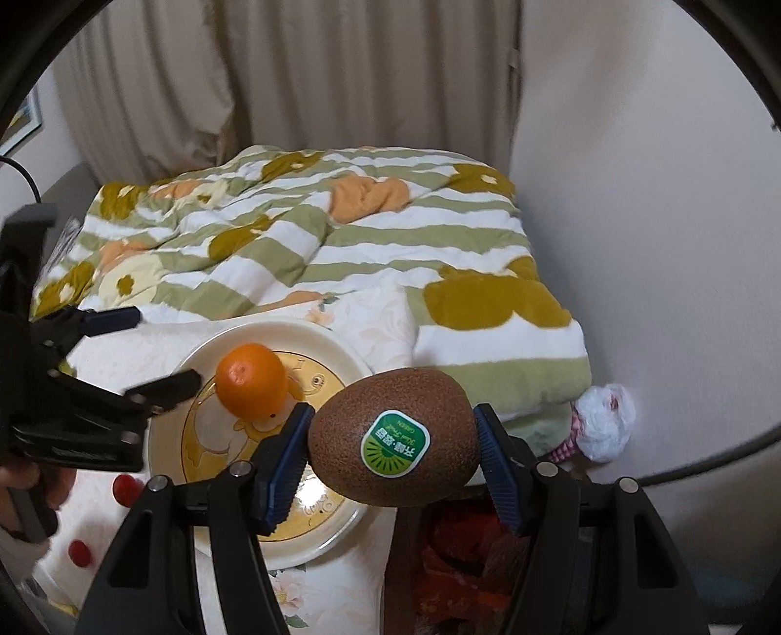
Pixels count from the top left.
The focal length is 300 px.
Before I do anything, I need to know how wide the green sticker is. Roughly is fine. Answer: 18 mm
